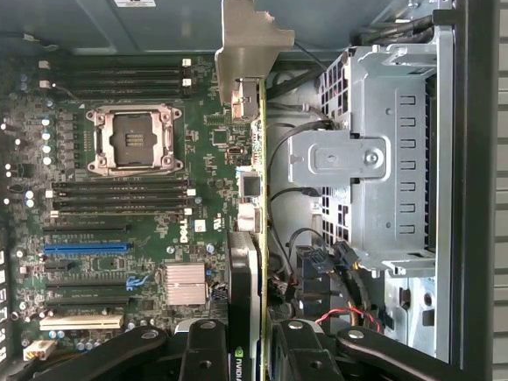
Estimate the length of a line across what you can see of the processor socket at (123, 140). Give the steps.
Actual size ≈ 8.4 cm
Edge pixels: (94, 141), (173, 139)
Size in pixels = √((173 − 94)² + (141 − 139)²) = 79 px
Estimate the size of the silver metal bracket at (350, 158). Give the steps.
Actual size ≈ 8.5 cm
Edge pixels: (289, 158), (385, 158)
Size in pixels = 385 − 289 = 96 px
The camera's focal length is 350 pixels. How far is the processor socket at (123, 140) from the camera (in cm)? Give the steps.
Depth = focal length × actual size / size in pixels = 350 × 8.4 / 79 = 37.2 cm
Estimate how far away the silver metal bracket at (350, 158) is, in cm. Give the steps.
Depth = focal length × actual size / size in pixels = 350 × 8.5 / 96 = 31.0 cm
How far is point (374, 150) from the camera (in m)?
0.302
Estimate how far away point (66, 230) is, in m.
0.374
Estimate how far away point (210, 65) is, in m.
0.373
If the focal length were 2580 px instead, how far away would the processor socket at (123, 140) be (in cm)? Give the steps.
Depth = focal length × actual size / size in pixels = 2580 × 8.4 / 79 = 274.3 cm
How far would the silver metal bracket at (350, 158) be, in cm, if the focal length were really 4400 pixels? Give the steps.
Depth = focal length × actual size / size in pixels = 4400 × 8.5 / 96 = 389.6 cm
